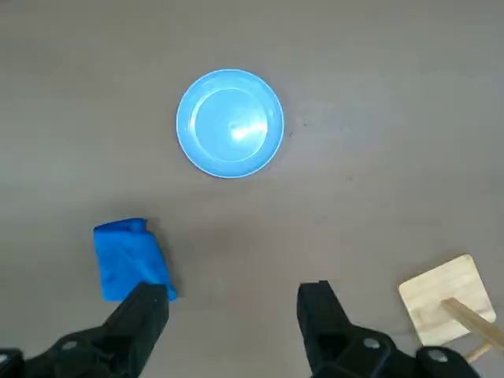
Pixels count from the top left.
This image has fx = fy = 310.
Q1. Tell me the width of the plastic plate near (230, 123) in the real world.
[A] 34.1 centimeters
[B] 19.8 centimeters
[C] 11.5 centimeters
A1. B

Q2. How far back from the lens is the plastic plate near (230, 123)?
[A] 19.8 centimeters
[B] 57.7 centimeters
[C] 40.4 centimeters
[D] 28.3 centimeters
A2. B

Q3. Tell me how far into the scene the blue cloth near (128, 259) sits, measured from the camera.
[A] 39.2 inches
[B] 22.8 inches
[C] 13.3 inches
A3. B

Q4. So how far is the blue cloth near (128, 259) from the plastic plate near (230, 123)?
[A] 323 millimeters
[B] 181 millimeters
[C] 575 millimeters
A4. A

